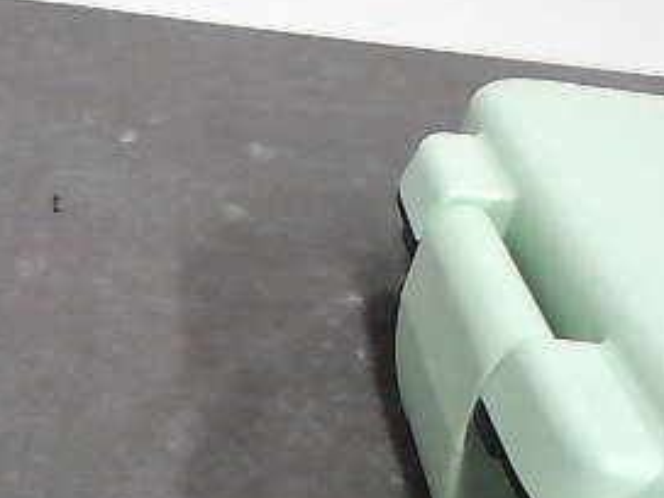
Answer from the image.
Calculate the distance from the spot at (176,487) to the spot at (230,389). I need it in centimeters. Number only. 5.4
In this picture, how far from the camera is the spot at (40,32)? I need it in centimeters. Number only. 63.5
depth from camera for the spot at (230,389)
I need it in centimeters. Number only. 35.9
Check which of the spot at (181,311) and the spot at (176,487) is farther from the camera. spot at (181,311)
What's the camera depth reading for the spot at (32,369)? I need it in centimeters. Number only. 34.6
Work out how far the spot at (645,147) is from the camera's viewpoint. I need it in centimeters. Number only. 36.7
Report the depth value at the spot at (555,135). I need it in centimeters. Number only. 36.7
